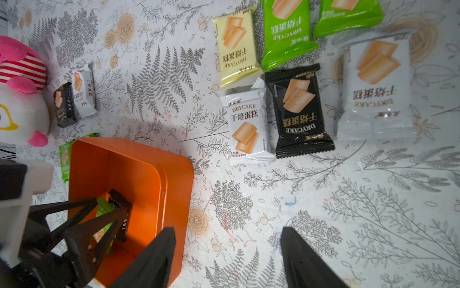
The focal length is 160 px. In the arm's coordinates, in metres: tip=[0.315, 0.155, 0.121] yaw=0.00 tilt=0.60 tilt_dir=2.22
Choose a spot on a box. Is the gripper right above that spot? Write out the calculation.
Box: pixel (139, 174)
Where the gripper would land: (262, 189)
Gap right in the picture ≈ -0.205 m
Gap up in the picture ≈ 0.003 m
Picture right, in the arm's axes = (cos(yaw), sin(yaw)) = (cos(0.00), sin(0.00)) = (1.000, 0.000)
Picture up, in the arm's axes = (-sin(yaw), cos(yaw)) = (0.000, 1.000)
Move = gap right · picture right + gap up · picture up = -0.205 · (1.000, 0.000) + 0.003 · (0.000, 1.000) = (-0.205, 0.003) m
New position = tip + move = (0.315, 0.155) + (-0.205, 0.003) = (0.110, 0.158) m
Length of the move = √((-0.205)² + 0.003²) = 0.205 m
Lined up (within 0.02 m)? 0.205 ≥ 0.02, so no
